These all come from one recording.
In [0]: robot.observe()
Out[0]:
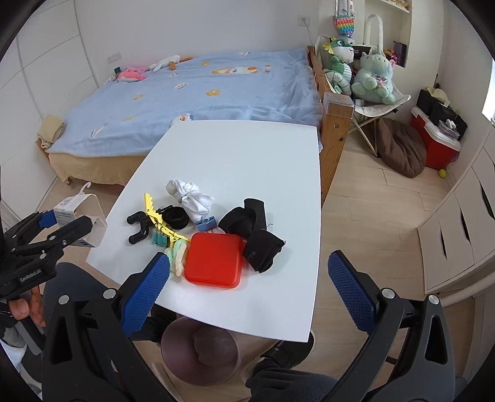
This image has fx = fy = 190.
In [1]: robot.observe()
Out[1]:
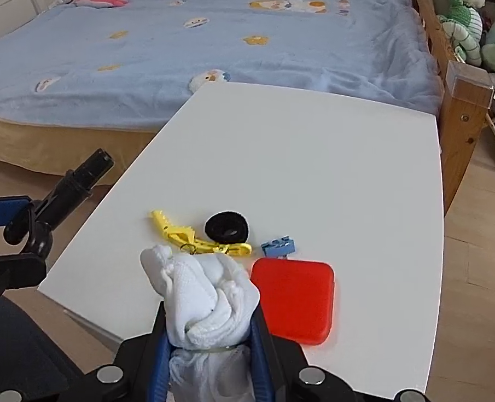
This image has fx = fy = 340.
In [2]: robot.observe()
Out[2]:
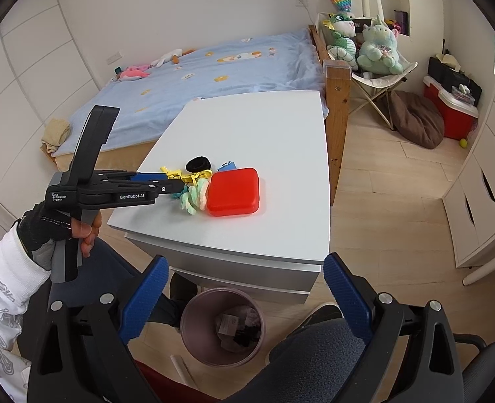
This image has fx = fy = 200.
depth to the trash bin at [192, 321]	46 cm
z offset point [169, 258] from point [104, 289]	11 cm
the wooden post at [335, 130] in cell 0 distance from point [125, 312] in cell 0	46 cm
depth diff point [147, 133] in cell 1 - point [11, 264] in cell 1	53 cm
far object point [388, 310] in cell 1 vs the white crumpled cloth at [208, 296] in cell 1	point [388, 310] in cell 1
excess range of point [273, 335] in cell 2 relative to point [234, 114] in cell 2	14 cm
